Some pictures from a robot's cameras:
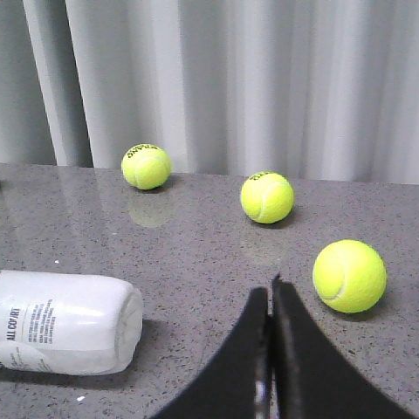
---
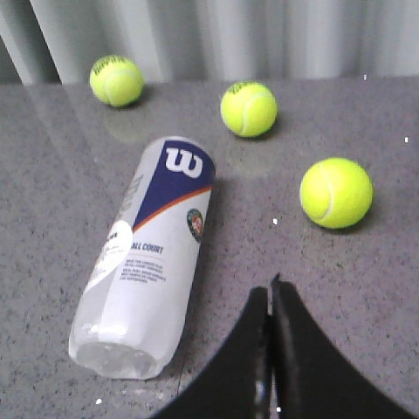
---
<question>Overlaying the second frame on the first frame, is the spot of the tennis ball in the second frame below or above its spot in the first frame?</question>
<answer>above</answer>
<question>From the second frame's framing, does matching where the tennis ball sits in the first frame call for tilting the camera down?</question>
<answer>no</answer>
